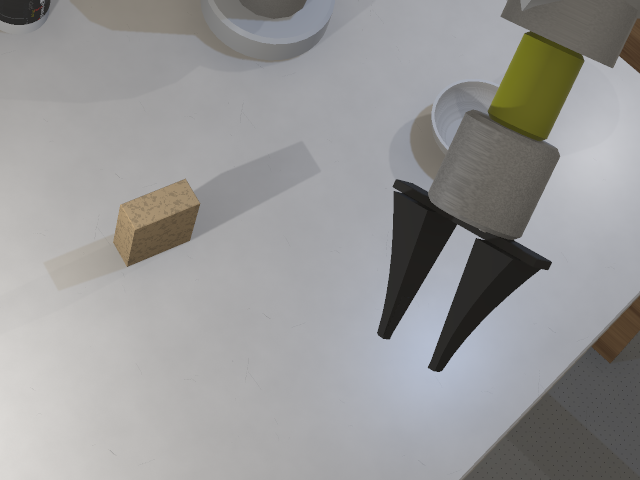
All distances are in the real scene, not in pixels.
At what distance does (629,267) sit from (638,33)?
18.34 inches

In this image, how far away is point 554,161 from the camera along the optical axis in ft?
3.232

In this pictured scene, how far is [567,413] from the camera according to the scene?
7.594ft

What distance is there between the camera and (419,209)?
100.9 centimetres

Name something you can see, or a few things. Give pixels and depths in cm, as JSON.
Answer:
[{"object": "box", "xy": [156, 222], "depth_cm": 138.2}]

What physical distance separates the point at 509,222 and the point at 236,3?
24.97 inches

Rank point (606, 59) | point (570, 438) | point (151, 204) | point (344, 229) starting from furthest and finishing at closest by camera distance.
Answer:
point (570, 438)
point (344, 229)
point (151, 204)
point (606, 59)

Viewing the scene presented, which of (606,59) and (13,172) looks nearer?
(606,59)

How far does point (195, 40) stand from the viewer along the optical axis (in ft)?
5.118

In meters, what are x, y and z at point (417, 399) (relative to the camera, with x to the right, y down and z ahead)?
(0.085, 0.140, 1.428)

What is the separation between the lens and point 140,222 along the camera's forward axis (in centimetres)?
137.6

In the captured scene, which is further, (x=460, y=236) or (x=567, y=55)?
(x=460, y=236)

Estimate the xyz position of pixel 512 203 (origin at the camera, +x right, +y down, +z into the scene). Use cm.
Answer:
(11.5, -2.2, 97.7)

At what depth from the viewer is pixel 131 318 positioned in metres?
1.410

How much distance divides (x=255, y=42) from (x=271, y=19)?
2.8 centimetres

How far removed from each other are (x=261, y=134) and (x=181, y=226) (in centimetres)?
15.2

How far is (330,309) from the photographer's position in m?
1.453

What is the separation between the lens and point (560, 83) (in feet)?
3.199
